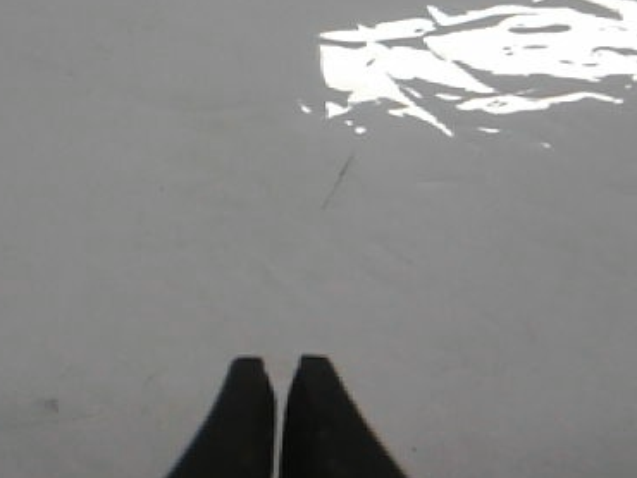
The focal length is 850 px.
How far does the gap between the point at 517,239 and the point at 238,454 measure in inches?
5.47

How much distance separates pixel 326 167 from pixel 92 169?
0.062 metres

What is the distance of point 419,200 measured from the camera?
21.6 centimetres

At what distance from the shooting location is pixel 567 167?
8.56 inches

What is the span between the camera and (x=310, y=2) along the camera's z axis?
23.4 centimetres

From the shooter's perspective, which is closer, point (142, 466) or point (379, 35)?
point (142, 466)

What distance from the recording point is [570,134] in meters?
0.220

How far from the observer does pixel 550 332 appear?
8.10 inches

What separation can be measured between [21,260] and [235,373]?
0.129m

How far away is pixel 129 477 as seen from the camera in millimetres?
200

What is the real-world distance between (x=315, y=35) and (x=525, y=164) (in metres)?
0.066

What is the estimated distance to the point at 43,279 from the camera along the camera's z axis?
0.701 feet

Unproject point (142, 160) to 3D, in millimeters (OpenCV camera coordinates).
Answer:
(-47, -21, 222)

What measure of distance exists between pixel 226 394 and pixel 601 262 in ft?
0.444

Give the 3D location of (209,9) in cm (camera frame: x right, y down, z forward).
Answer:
(-3.1, -6.5, 23.4)

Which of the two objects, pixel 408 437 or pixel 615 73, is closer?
pixel 408 437

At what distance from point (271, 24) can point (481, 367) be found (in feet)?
0.350

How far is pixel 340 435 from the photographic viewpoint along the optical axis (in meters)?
0.093

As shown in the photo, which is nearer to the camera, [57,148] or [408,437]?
[408,437]

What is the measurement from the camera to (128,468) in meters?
0.200

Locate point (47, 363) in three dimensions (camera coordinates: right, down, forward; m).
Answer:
(-0.066, 0.030, 0.208)
